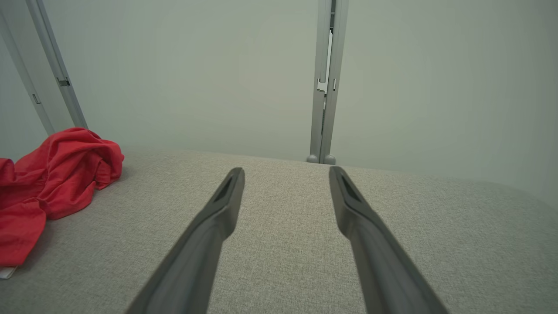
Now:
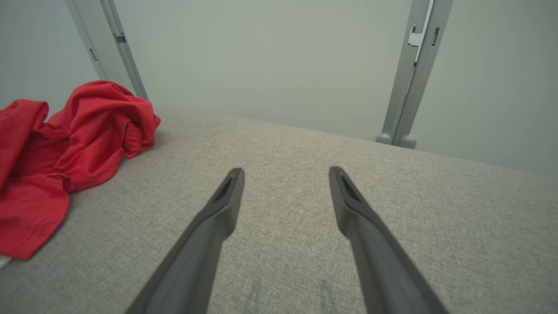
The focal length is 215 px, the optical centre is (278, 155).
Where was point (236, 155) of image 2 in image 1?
[192, 179]
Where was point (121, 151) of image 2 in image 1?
[94, 184]
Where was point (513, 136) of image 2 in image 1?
[396, 149]
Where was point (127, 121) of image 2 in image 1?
[99, 159]
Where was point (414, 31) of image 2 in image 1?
[320, 81]
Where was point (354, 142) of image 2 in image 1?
[280, 162]
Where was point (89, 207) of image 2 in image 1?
[75, 227]
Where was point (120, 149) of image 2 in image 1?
[93, 182]
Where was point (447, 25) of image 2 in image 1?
[340, 77]
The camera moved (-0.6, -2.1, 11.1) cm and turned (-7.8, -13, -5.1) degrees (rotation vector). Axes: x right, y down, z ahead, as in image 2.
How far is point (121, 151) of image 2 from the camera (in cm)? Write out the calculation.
Same point in image 1: (94, 184)
Lens distortion: too large to triangulate
Depth ≈ 26.5 cm
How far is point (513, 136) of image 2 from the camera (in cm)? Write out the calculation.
Same point in image 1: (396, 149)
Lens distortion: too large to triangulate
Depth ≈ 44.4 cm
